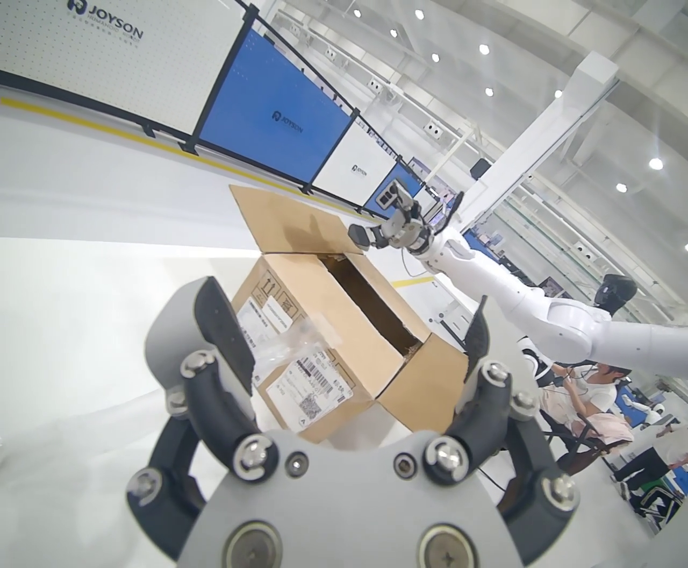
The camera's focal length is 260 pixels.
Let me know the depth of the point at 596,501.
231.7 cm.

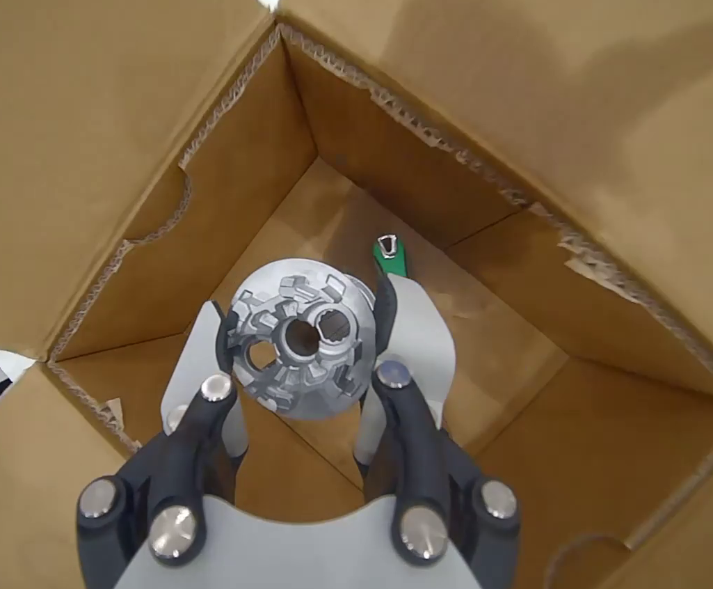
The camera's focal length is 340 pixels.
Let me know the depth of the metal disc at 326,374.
11.3 cm.

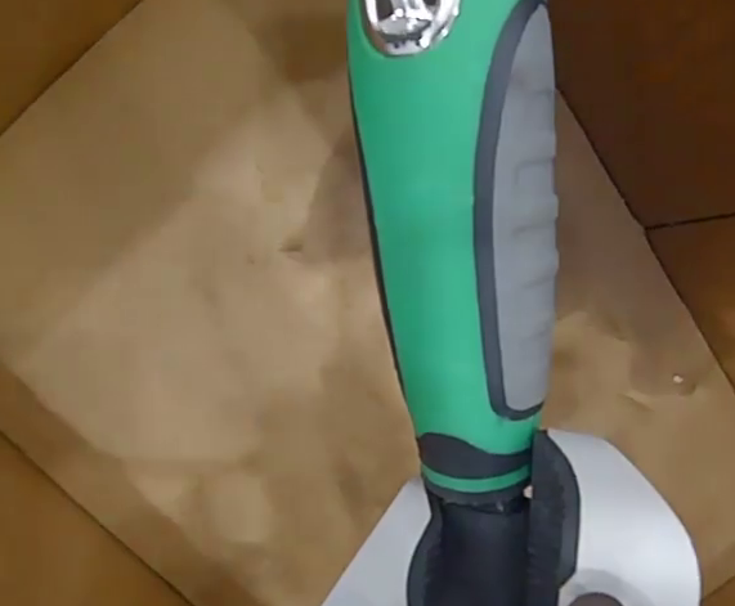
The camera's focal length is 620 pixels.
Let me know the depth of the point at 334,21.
21.8 cm.

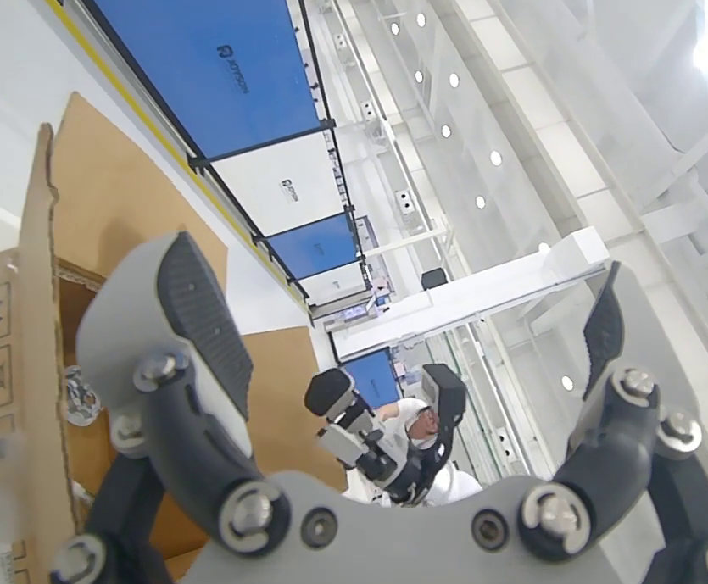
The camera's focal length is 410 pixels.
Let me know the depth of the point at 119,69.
226.6 cm.

